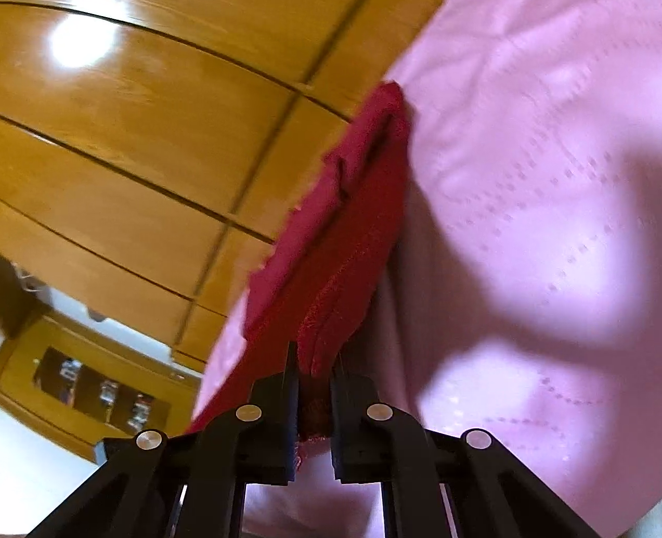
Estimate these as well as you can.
> Pixel [464, 159] and pixel [309, 16]: which is further from the camera?
pixel [309, 16]
> Which object lies further away from the lens, pixel [410, 402] or pixel [518, 443]?
pixel [410, 402]
> How much more remote from the camera is pixel [79, 221] than pixel [476, 117], in centimeters?
53.0 cm
